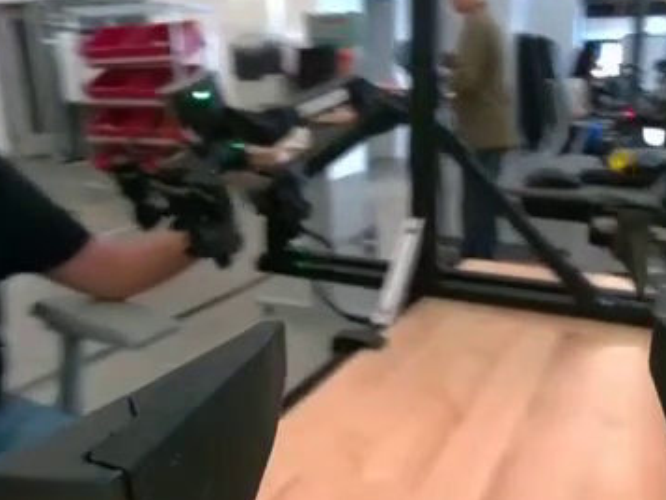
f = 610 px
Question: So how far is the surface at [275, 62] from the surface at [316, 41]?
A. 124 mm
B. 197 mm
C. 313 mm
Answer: B. 197 mm

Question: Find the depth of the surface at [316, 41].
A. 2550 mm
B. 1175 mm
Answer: A. 2550 mm

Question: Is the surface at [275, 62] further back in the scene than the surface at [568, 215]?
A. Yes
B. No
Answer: A. Yes

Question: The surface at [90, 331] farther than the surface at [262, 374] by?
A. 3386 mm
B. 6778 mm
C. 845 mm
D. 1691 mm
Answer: C. 845 mm

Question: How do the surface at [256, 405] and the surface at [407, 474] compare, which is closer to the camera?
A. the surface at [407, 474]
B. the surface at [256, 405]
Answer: B. the surface at [256, 405]

